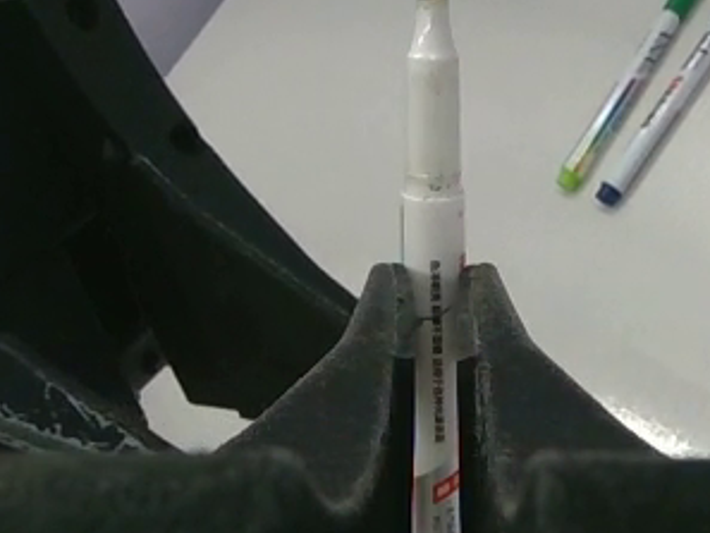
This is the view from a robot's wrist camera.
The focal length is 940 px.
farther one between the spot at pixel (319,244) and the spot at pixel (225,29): spot at pixel (225,29)
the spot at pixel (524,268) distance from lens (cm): 43.5
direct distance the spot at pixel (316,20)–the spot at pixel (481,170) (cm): 21.0
